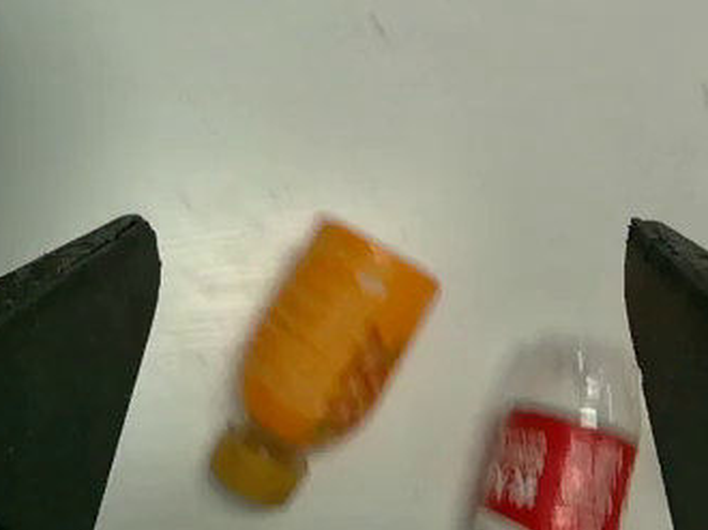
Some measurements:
distance camera the orange bottle at (344, 316)
35.0 cm
What's the left-right separation from the fingertips to the orange bottle at (344, 316)?
2.6 cm left
L/R offset to the red label at (558, 473) from the tips?
6.7 cm right
Along the gripper's pointing direction, how far is the fingertip plane from the red label at (558, 473)?
4.0 cm
